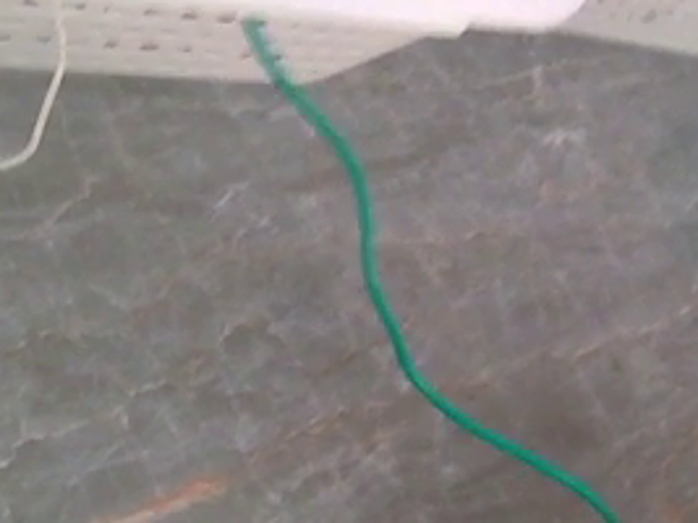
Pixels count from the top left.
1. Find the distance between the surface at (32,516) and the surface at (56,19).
5.0 inches.
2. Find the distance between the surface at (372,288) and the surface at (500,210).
3.0 inches.
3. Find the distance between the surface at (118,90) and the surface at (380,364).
4.7 inches.
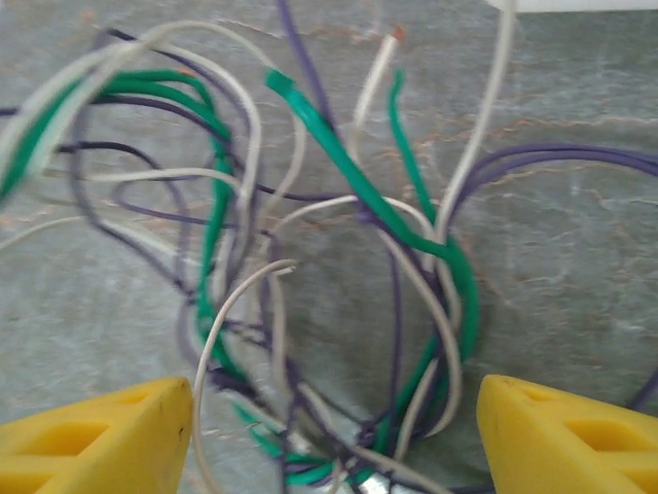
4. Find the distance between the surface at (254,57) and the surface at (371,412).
6.0 inches.
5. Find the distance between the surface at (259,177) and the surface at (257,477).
4.3 inches.
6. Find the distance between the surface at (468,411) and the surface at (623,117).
3.4 inches.
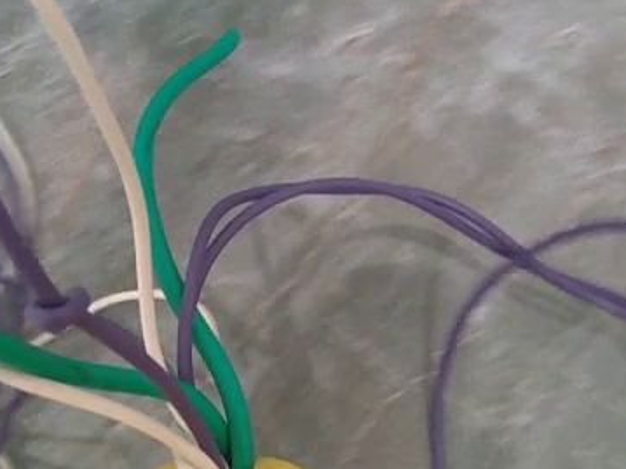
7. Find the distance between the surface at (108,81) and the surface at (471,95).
3.0 inches.
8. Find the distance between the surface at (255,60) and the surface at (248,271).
1.7 inches.
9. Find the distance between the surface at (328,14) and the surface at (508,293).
2.6 inches.
